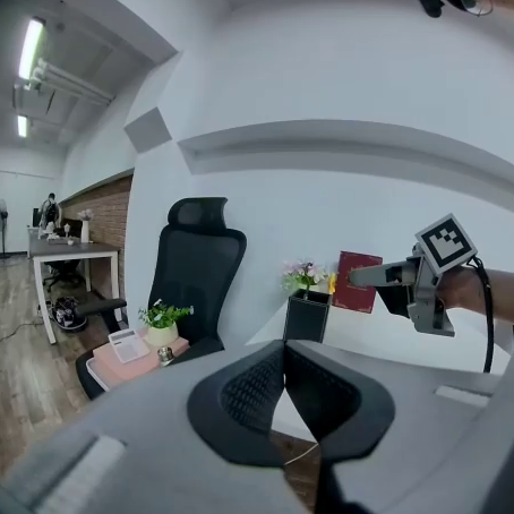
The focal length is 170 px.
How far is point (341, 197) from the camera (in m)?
0.699
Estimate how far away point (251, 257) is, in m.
0.834
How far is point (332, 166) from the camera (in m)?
0.699
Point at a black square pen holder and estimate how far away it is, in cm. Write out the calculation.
Pixel: (307, 315)
Opposite edges: (287, 313), (326, 320)
Span in the image = sqrt((326 - 287)^2 + (320 - 313)^2) = 40 px
Physical span: about 8.2 cm
Depth = focal length * physical span / span in the image = 170 * 8.2 / 40 = 34.8 cm
